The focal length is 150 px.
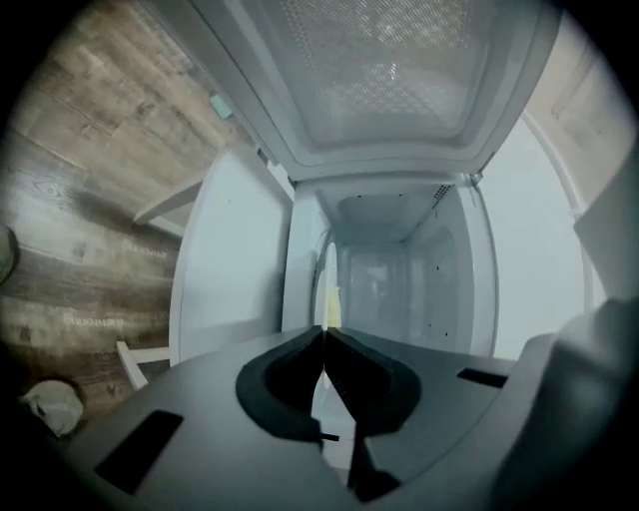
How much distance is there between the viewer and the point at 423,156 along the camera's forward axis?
0.417 ft

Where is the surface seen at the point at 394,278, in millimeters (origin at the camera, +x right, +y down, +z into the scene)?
(197, 64, 379)

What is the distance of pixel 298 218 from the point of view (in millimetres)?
193

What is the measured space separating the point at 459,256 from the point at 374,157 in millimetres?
166

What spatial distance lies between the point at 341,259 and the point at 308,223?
24.9 cm

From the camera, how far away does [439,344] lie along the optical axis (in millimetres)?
196

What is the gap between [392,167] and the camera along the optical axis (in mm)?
150

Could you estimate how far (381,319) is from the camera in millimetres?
373

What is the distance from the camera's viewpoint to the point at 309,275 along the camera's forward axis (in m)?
0.175

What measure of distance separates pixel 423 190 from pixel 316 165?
143 mm

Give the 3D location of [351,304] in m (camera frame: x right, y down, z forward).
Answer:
(0.085, 0.139, 0.405)

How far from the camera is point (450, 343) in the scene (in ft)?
0.535

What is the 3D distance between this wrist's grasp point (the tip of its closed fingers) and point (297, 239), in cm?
11.4

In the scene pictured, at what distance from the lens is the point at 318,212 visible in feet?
0.679

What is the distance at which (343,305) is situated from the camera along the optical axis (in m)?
0.409

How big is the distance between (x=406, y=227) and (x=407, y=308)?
0.216m

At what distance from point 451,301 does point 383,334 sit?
0.240 meters

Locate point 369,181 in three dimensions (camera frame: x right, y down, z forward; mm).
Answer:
(59, -91, 169)

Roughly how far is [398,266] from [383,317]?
0.471ft
